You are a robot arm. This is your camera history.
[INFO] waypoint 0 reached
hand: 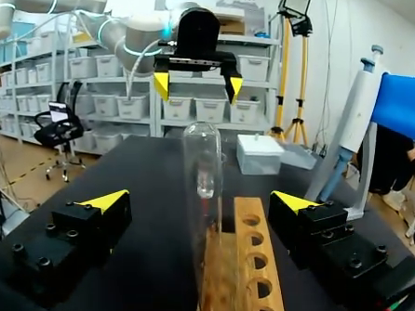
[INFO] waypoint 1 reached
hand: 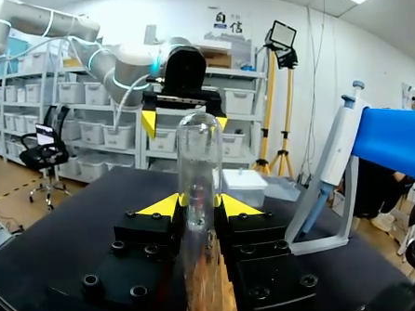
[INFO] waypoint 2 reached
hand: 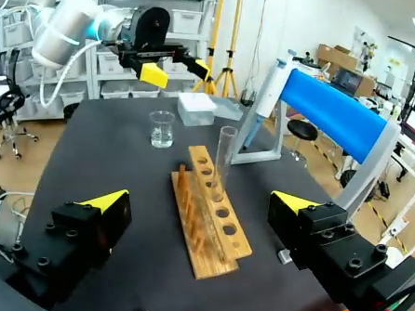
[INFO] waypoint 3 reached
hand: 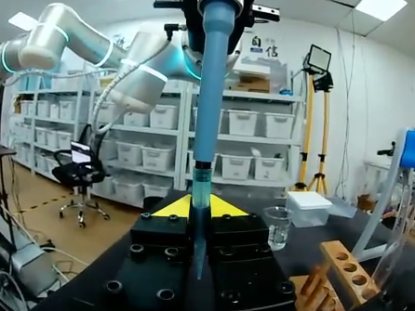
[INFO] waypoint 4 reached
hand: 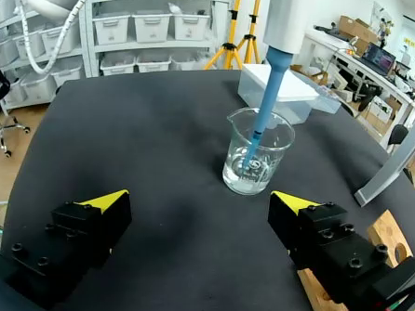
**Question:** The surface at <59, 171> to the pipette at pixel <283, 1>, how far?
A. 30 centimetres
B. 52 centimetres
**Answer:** A

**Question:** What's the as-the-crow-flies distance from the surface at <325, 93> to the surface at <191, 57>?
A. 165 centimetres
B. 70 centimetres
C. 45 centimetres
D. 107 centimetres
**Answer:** A

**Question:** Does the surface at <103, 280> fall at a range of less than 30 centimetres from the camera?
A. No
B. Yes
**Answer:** B

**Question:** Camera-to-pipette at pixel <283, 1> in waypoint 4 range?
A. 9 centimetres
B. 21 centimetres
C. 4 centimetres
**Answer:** A

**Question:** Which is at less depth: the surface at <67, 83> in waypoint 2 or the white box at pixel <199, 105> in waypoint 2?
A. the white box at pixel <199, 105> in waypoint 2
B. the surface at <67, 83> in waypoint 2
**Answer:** A

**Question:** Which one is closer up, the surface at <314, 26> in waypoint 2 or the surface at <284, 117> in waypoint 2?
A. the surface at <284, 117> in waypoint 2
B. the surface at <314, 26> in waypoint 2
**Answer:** A

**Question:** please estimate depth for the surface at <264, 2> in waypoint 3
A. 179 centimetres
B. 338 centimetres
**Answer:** A

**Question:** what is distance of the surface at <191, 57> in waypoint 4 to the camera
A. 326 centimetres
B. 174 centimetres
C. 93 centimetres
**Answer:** B

